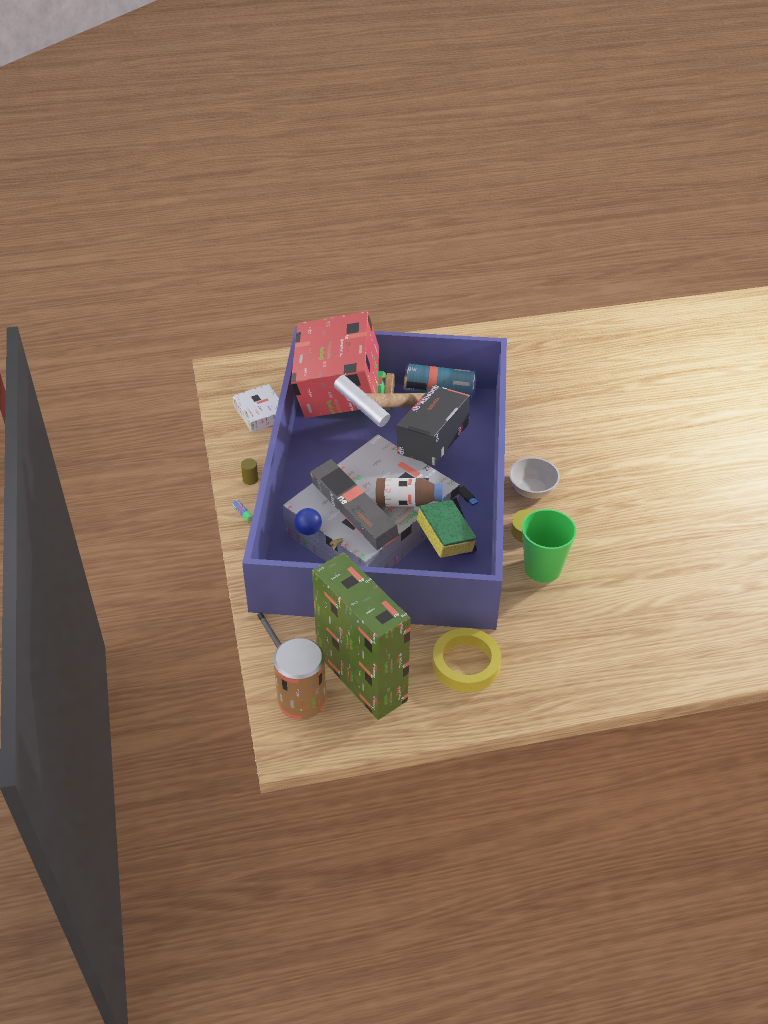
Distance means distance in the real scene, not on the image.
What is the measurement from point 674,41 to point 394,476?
13.560 feet

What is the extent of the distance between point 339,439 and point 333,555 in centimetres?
31.6

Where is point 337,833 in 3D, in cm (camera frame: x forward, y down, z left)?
(256.5, 70.8, 10.2)

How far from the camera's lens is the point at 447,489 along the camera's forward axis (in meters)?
1.976

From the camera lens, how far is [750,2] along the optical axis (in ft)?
18.426

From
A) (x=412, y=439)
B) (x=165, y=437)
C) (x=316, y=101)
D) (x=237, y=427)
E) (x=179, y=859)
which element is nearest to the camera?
(x=412, y=439)

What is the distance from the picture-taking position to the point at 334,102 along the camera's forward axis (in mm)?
4892

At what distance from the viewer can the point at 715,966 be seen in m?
2.366

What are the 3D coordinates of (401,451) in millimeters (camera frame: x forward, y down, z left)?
(2026, -105, -30)

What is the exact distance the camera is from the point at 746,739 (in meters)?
2.740

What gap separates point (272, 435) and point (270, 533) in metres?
0.168

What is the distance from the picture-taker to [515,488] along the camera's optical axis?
6.702 feet

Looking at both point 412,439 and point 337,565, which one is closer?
point 337,565

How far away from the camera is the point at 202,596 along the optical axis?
9.942ft

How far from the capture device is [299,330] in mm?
2125

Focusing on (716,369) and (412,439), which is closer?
(412,439)

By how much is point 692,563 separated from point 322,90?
3633 mm

